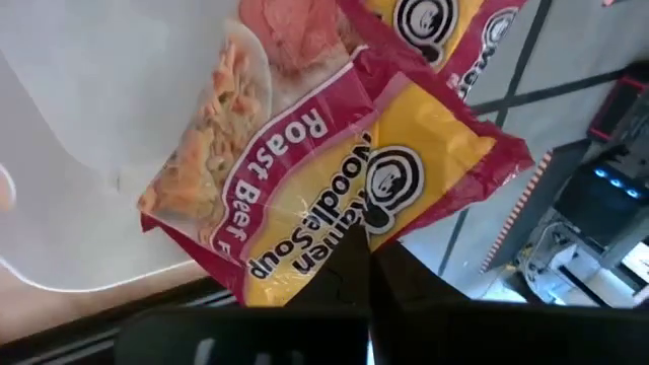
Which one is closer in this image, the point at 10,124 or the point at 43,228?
the point at 43,228

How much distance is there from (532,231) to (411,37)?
3.610 metres

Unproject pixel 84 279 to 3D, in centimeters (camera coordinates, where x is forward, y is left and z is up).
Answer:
(13.2, 10.0, -3.8)

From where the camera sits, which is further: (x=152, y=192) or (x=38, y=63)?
(x=38, y=63)

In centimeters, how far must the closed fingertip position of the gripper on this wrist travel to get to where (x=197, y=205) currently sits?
6.1

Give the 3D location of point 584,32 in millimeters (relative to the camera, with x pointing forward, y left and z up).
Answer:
(1617, -1275, 760)

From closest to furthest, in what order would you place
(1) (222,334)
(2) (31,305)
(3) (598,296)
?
1. (1) (222,334)
2. (2) (31,305)
3. (3) (598,296)

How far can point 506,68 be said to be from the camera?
1.544 metres

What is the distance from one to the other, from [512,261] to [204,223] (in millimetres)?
3936

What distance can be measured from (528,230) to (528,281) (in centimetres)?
113.8

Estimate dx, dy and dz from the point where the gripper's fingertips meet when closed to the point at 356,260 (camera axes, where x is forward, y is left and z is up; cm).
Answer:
(-3.0, 0.4, 0.0)

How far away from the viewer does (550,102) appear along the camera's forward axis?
1880 mm

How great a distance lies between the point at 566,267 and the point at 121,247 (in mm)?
4631

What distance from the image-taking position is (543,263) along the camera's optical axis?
11.909 feet

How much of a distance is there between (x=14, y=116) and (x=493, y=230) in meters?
3.007

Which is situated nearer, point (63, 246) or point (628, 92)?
point (63, 246)

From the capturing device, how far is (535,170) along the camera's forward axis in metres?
2.356

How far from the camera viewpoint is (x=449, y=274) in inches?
114.54

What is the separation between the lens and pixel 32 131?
16.3 centimetres

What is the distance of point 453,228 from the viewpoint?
237.9 cm

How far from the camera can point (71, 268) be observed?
131mm

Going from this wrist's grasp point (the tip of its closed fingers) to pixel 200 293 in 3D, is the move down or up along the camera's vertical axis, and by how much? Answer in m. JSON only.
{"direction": "down", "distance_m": 0.075}

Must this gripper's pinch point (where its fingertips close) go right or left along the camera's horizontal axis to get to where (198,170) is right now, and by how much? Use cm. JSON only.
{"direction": "left", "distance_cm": 5.8}

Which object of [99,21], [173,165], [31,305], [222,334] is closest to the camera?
[222,334]

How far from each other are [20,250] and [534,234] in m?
3.784

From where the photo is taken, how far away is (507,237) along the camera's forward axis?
2.938 m

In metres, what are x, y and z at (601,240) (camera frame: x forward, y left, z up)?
(2.638, -2.221, -0.455)
